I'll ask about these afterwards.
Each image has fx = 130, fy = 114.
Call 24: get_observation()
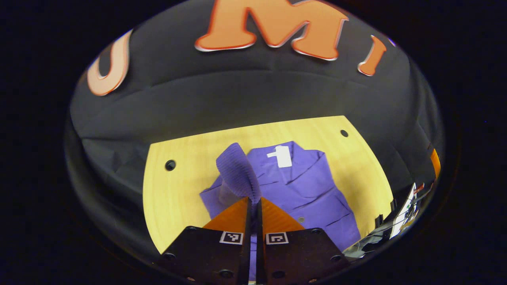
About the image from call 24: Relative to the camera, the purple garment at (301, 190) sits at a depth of 0.402 m.
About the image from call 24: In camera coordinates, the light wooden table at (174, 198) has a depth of 0.371 m.
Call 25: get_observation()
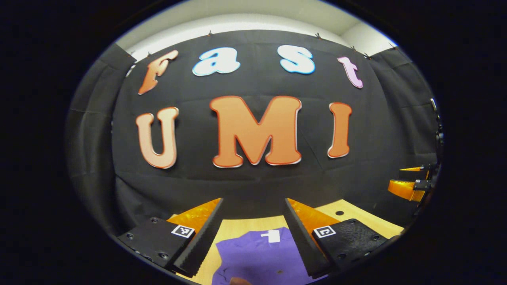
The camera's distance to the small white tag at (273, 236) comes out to 0.465 m.
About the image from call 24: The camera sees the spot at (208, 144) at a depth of 0.531 m.
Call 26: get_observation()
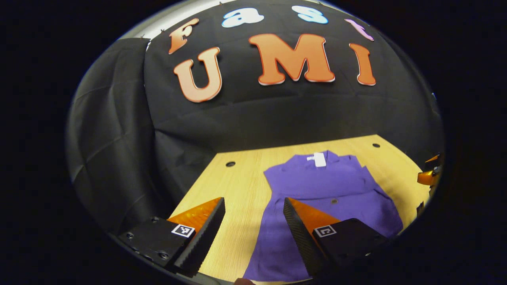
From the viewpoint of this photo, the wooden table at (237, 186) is 0.512 m away.
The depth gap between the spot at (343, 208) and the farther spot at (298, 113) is 0.332 m.
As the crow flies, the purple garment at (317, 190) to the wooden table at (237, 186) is 0.324 m.
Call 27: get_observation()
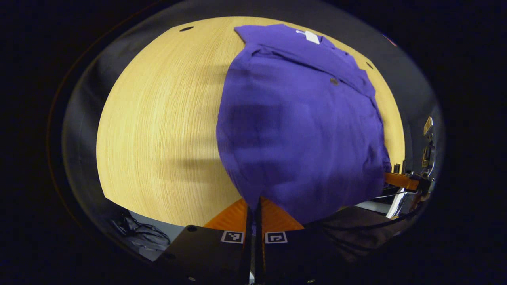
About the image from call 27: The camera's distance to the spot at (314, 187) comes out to 0.147 m.
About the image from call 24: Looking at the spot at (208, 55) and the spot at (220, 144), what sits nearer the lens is the spot at (208, 55).
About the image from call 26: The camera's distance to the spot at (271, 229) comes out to 0.284 m.
